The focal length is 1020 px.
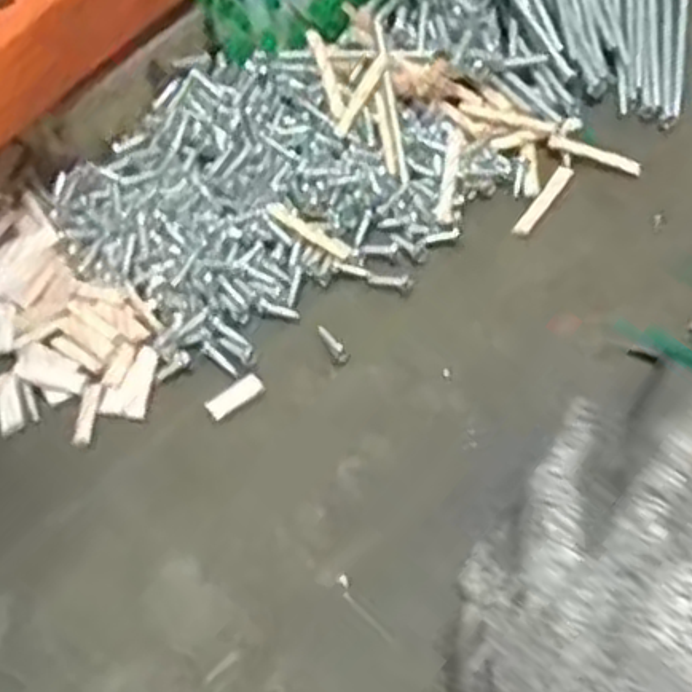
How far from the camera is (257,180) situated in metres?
0.344

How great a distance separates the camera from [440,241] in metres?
0.332

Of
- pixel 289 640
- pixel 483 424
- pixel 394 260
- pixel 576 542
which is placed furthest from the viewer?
pixel 394 260

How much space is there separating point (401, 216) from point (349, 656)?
0.145 m

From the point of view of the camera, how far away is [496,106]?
35.9 centimetres

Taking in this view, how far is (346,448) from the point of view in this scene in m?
0.299

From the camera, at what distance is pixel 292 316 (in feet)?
1.057

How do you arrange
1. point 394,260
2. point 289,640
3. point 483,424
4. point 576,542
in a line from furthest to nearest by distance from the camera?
point 394,260 > point 483,424 > point 289,640 > point 576,542

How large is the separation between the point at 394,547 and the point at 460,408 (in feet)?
0.155

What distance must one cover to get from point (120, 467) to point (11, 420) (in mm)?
38

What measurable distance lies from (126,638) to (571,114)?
0.227 metres

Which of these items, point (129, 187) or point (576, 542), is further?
point (129, 187)

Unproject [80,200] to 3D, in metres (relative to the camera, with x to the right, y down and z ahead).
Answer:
(-0.088, -0.047, 0.347)

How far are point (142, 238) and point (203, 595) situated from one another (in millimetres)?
122

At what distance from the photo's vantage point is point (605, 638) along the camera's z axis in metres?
0.173

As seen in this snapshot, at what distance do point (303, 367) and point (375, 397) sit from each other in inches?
0.96

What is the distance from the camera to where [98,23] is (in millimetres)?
328

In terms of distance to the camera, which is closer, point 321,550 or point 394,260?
point 321,550

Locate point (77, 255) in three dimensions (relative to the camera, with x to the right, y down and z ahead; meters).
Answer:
(-0.086, -0.028, 0.333)

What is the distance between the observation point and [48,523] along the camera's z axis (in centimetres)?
28.8

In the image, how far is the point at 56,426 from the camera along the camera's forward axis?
0.306 meters

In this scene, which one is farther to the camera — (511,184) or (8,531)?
(511,184)

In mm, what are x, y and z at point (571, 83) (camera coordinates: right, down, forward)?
(79, -90, 363)
